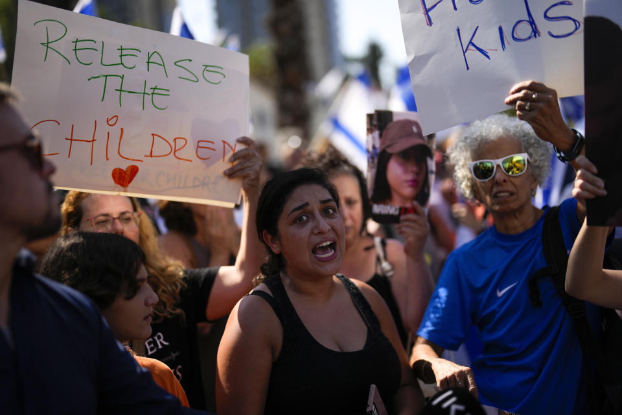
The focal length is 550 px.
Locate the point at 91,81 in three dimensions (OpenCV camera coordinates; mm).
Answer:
(-970, -557, 2426)

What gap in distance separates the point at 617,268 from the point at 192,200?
1.86 meters

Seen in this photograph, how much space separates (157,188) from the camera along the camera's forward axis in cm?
254

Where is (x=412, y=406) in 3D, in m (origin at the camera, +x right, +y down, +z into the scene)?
(0.44, 0.86, 2.38)

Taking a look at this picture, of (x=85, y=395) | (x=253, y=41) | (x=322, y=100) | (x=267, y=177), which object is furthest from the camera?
(x=253, y=41)

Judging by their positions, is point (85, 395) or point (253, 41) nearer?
point (85, 395)

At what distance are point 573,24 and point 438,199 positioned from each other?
3389 mm

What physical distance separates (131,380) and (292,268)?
107 cm

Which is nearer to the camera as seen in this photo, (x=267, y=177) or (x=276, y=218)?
(x=276, y=218)

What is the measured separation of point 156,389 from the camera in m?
1.51

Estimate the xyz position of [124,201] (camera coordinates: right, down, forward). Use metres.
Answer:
(-0.95, -0.03, 2.79)

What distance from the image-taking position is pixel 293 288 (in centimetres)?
240

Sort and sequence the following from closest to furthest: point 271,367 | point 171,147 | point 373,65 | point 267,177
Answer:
point 271,367, point 171,147, point 267,177, point 373,65

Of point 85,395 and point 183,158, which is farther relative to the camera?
point 183,158

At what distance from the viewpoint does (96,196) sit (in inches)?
106

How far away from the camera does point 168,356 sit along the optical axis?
2.51 m

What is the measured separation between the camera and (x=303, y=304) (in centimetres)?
235

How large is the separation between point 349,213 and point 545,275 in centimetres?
146

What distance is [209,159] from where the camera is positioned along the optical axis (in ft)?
8.66

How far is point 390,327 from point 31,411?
66.7 inches

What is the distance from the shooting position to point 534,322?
2.33 meters

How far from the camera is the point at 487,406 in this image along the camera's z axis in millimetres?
2389

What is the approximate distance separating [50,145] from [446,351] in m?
2.17
